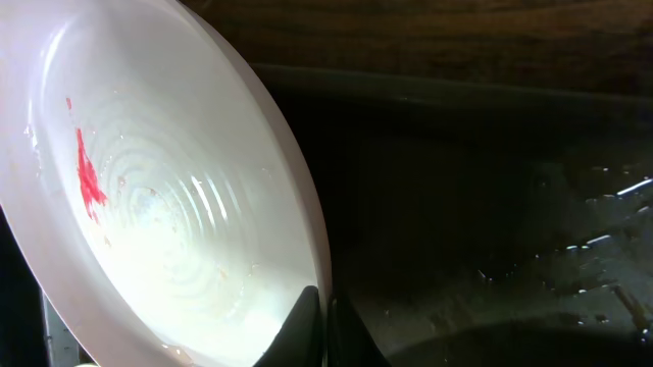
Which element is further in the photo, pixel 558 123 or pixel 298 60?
pixel 298 60

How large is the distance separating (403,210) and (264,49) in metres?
0.073

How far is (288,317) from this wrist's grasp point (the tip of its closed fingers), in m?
0.023

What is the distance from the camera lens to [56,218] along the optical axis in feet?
0.565

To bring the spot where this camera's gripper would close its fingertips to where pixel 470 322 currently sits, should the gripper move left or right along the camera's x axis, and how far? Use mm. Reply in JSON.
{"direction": "right", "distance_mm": 41}

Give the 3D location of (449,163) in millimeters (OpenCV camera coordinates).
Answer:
(34, -5, 88)

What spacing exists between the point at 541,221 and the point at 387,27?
0.212 ft

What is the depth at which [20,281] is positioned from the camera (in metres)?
0.222

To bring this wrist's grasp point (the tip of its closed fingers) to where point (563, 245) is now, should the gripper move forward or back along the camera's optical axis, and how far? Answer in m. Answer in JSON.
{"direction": "back", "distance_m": 0.017}

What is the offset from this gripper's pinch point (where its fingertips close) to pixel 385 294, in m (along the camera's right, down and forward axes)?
(0.020, 0.000, 0.009)

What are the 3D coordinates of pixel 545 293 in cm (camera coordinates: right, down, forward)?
(5.5, 2.7, 8.1)

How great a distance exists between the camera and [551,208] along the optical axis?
7.8 cm

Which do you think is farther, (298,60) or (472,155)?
(298,60)

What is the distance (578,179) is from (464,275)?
1.42 inches

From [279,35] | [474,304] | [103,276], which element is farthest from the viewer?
[103,276]

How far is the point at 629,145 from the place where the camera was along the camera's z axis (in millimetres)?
69

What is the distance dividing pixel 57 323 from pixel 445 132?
296mm

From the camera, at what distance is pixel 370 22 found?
3.72 inches

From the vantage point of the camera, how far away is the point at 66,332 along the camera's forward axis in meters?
0.242

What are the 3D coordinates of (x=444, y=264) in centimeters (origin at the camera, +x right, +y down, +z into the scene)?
(3.4, 2.3, 9.3)

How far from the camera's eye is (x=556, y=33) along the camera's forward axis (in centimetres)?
7.3

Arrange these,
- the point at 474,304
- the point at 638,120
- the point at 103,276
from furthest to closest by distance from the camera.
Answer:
the point at 103,276 → the point at 474,304 → the point at 638,120

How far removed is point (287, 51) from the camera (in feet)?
0.363

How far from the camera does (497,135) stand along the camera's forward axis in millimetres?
81

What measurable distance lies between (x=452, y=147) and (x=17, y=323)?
0.301m

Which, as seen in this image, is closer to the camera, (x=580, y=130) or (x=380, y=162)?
(x=580, y=130)
